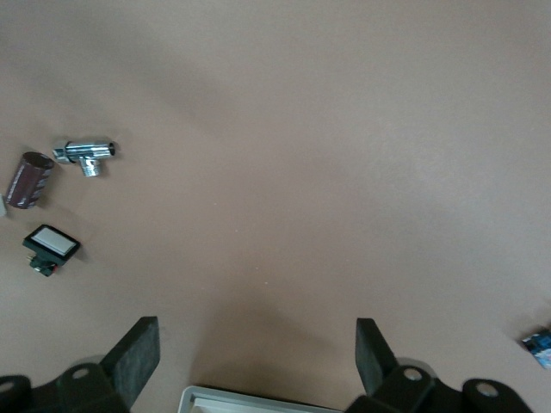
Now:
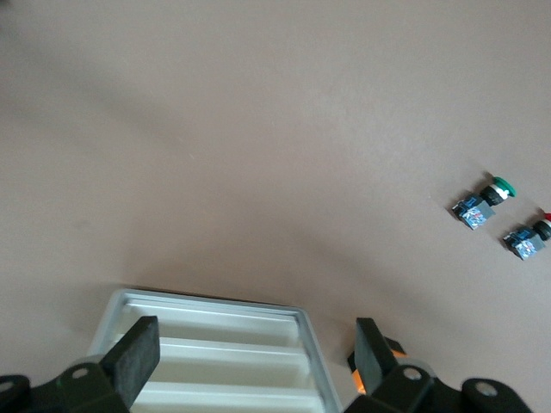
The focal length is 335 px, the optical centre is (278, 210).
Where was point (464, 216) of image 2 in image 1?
[537, 355]
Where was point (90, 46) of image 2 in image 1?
[187, 193]
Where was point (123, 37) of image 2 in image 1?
[217, 186]
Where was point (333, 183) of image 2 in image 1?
[400, 312]
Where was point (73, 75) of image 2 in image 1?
[169, 214]
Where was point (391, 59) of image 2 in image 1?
[473, 209]
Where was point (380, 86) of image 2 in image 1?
[458, 232]
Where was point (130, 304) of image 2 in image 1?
[196, 403]
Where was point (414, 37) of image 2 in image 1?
[500, 190]
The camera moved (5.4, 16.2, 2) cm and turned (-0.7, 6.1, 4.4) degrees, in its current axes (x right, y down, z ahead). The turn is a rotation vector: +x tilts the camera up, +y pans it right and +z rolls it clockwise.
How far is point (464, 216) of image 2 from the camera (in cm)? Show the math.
Same point in image 1: (537, 355)
Lens distortion: small
Corrected for the turn = (537, 355) rotated by (0.7, -6.1, -4.4) degrees = (492, 323)
Shift in y = 323 − 216 = 107 px
Pixels from centre = 323 − 210 = 113 px
Depth = (focal length × move down − pixels from centre × move ahead) / shift = (335 × 16.2 − 113 × 2) / 107 = (5427 − 226) / 107 = 5201 / 107 = 48.6 cm
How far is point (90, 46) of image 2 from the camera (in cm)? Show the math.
Same point in image 1: (187, 193)
Lens distortion: small
Corrected for the turn = (187, 193) rotated by (0.7, -6.1, -4.4) degrees = (146, 197)
Shift in y = 197 − 46 = 151 px
Pixels from centre = 197 − 210 = -13 px
Depth = (focal length × move down − pixels from centre × move ahead) / shift = (335 × 16.2 − (-13) × 2) / 151 = (5427 − (-26)) / 151 = 5453 / 151 = 36.1 cm
